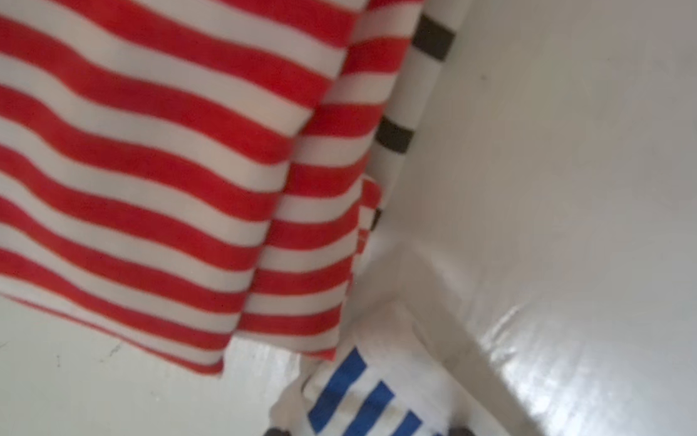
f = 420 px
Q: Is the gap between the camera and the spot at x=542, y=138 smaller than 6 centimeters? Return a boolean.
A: False
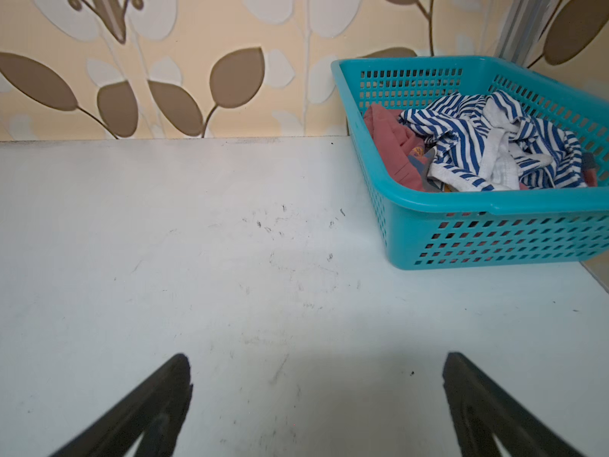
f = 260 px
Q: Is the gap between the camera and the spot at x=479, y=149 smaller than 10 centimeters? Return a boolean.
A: False
